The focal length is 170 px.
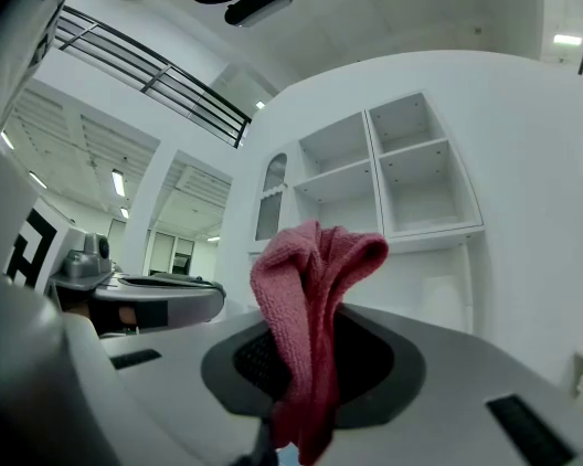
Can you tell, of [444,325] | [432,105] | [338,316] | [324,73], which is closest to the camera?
[338,316]

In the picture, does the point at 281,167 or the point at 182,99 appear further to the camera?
the point at 182,99

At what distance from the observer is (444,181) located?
1.689ft

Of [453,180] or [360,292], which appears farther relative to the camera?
[360,292]

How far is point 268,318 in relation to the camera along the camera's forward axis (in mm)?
76

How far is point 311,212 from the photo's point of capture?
0.90 metres

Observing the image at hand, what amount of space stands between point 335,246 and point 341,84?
1.79 metres

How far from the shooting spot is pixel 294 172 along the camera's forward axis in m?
0.82

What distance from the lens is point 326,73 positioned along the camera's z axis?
144.4 centimetres

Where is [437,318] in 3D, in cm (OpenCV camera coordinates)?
(40.6, 25.4, 33.8)

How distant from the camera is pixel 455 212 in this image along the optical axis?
47.0 centimetres

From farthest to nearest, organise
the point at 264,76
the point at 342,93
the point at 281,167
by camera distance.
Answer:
the point at 264,76
the point at 342,93
the point at 281,167

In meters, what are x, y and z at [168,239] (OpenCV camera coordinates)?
(-4.524, 0.250, 5.571)

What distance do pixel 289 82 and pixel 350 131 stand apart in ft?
14.19

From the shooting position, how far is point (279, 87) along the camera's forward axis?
10.718 feet

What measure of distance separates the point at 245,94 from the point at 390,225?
15.646 feet

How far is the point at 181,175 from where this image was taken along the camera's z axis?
2.52m

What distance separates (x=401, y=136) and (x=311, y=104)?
1103mm

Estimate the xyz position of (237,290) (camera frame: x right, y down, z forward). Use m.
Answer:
(-0.462, 0.491, 1.383)

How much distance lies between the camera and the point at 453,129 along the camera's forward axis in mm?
492

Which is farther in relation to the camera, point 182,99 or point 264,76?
point 264,76

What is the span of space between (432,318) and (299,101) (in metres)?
2.17

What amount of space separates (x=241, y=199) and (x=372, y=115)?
152.0 centimetres
